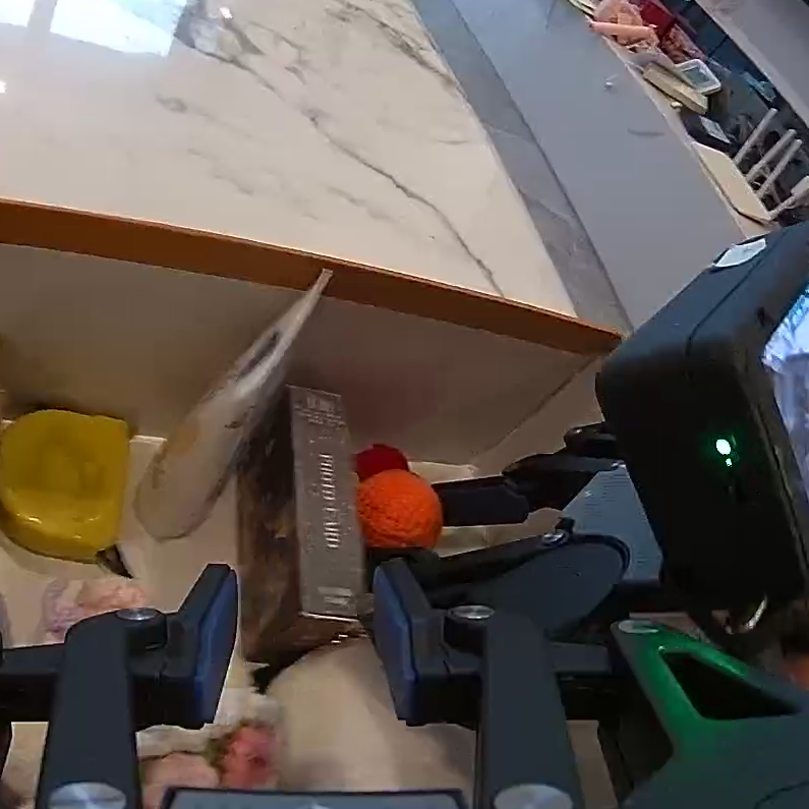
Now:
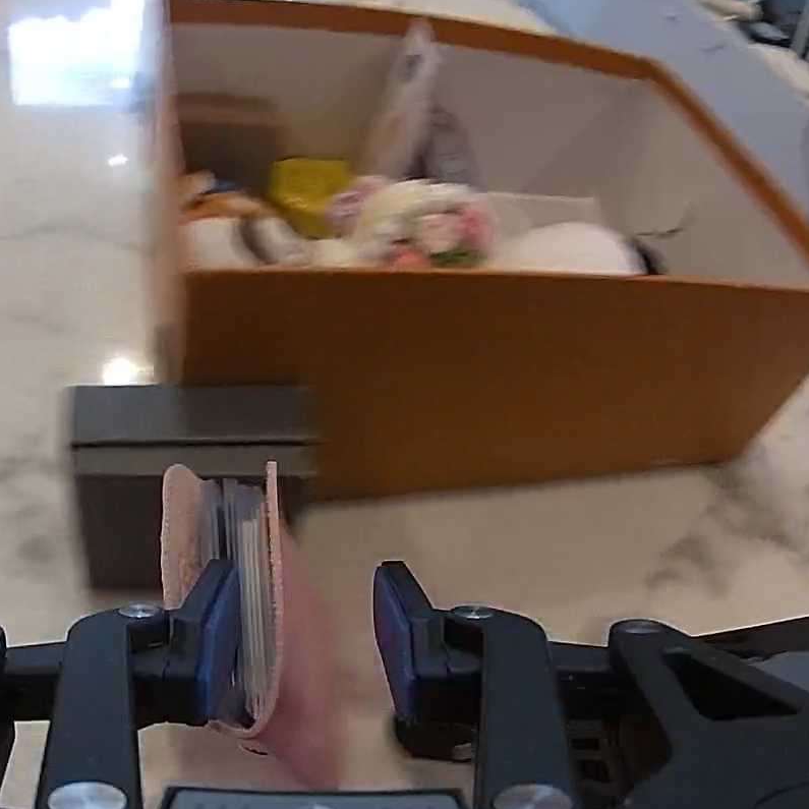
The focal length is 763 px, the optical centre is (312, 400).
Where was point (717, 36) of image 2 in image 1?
[656, 121]
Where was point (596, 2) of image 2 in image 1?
[533, 47]
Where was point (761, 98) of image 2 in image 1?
[687, 204]
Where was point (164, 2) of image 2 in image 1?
out of view
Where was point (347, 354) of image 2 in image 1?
out of view
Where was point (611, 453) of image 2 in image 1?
out of view
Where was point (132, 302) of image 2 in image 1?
out of view
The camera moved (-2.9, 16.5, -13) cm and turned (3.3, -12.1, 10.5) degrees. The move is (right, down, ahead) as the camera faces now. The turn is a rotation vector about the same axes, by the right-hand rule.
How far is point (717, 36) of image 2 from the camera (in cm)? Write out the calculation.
Same point in image 1: (656, 121)
Lens distortion: too large to triangulate
Depth by eye ≈ 131.6 cm
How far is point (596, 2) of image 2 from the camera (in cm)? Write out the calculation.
Same point in image 1: (533, 47)
Lens distortion: too large to triangulate
Depth by eye ≈ 171.5 cm
